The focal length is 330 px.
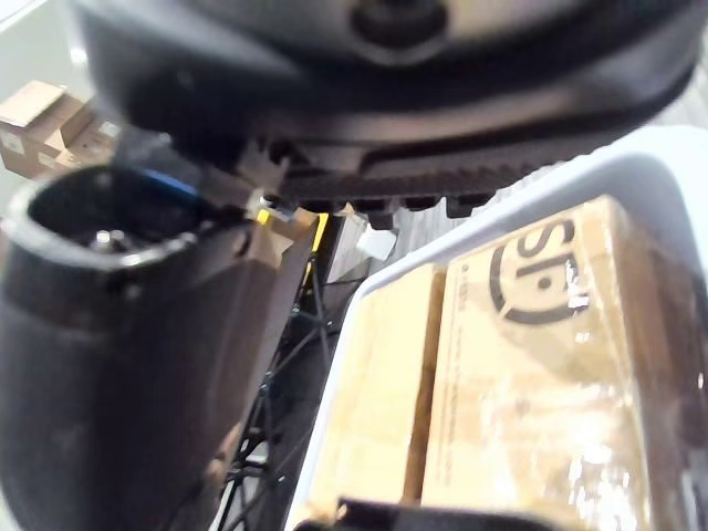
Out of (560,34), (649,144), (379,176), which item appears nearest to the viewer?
(560,34)

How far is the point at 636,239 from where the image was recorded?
19.0cm

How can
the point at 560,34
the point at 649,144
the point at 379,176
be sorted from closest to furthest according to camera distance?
the point at 560,34 → the point at 379,176 → the point at 649,144

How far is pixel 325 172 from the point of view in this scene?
2.41 inches

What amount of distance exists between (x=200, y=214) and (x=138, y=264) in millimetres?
14

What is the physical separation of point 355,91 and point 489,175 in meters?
0.03

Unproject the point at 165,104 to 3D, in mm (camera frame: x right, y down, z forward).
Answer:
(-29, -25, 49)

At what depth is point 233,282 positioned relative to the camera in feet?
0.20

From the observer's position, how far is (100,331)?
4.6 cm

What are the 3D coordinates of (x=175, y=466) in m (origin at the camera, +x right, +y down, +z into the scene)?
(-0.035, 0.036, 0.063)

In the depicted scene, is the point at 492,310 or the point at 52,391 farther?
the point at 492,310

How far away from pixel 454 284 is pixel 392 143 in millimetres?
246

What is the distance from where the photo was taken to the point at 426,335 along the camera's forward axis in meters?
0.28

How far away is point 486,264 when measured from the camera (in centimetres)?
26.9

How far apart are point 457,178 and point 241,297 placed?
46 mm

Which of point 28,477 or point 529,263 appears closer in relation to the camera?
point 28,477

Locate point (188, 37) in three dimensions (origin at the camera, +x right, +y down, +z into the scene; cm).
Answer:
(-2.2, -3.0, 4.2)

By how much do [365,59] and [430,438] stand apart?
245 millimetres

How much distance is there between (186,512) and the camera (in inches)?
2.73

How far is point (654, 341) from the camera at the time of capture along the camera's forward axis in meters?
0.17

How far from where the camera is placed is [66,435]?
0.05 meters

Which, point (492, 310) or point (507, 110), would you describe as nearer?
point (507, 110)
